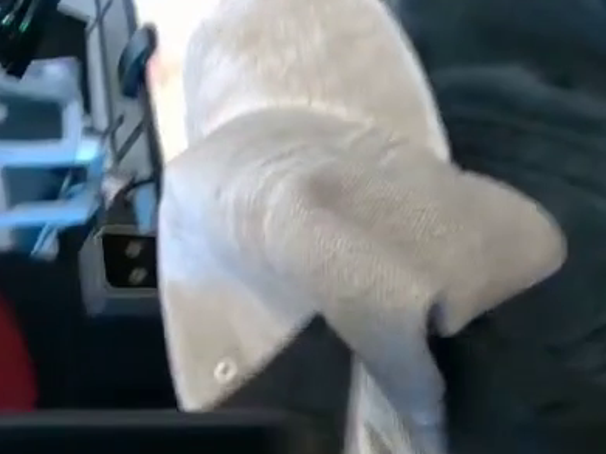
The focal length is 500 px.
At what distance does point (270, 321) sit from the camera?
0.345 ft

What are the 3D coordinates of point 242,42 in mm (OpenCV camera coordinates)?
(-15, -45, 124)

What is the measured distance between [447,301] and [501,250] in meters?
0.01

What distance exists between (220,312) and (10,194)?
1.50m

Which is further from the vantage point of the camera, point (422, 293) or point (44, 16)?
point (44, 16)

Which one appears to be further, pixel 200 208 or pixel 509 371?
pixel 200 208

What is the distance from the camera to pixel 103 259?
0.29 metres

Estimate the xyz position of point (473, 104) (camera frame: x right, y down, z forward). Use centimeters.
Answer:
(4.8, -3.5, 13.9)

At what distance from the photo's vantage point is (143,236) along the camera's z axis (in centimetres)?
31.1

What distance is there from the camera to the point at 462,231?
0.285 ft

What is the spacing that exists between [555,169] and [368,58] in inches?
2.29

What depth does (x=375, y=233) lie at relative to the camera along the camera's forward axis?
0.280 feet

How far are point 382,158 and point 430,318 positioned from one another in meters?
0.03

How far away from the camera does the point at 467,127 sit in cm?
14.1

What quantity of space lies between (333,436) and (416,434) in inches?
0.87

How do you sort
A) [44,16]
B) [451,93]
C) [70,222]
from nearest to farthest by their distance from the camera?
[451,93], [44,16], [70,222]

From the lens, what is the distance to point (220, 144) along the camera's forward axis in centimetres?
10.5

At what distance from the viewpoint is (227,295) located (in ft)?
0.37

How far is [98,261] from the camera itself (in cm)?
29.2

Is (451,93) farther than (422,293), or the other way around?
(451,93)

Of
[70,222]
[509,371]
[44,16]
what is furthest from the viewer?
[70,222]

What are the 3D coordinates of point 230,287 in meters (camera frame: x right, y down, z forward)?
(-0.016, 0.013, 0.111)

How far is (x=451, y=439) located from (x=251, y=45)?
0.10 metres
